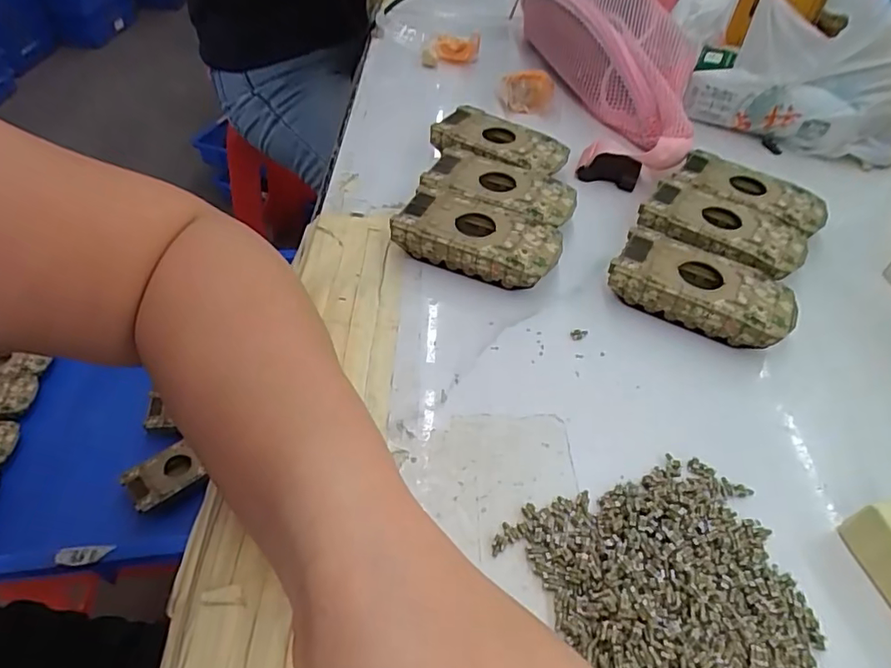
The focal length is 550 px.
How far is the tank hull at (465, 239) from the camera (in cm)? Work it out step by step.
Edges: (397, 213), (555, 265)
Actual size ≈ 10.2 cm
Apparent size = sqrt((555 - 397)^2 + (265 - 213)^2) = 166 px
Depth = focal length * actual size / apparent size = 550 * 10.2 / 166 = 33.8 cm
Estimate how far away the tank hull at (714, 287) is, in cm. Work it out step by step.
Edges: (613, 258), (793, 330)
Actual size ≈ 11.1 cm
Apparent size = sqrt((793 - 613)^2 + (330 - 258)^2) = 194 px
Depth = focal length * actual size / apparent size = 550 * 11.1 / 194 = 31.5 cm
